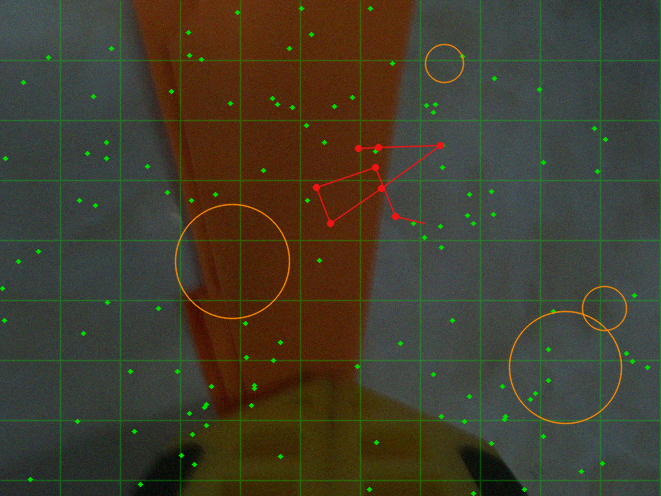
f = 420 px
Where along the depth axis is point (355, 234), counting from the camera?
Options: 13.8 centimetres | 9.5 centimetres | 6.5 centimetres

9.5 centimetres

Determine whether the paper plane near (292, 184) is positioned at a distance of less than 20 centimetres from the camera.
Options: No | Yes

Yes

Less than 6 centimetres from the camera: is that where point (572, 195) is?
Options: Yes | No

No

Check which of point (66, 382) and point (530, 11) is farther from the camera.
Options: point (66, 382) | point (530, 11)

point (530, 11)

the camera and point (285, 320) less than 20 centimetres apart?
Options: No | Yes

Yes

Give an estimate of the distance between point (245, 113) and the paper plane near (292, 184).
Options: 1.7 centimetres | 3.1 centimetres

1.7 centimetres

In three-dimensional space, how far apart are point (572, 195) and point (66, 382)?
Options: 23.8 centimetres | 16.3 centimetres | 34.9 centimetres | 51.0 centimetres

16.3 centimetres

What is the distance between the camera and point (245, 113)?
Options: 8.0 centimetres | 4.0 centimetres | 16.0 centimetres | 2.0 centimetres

8.0 centimetres

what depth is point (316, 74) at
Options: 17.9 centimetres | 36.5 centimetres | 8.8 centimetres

8.8 centimetres

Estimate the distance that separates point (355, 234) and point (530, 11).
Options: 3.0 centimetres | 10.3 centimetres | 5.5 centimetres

10.3 centimetres

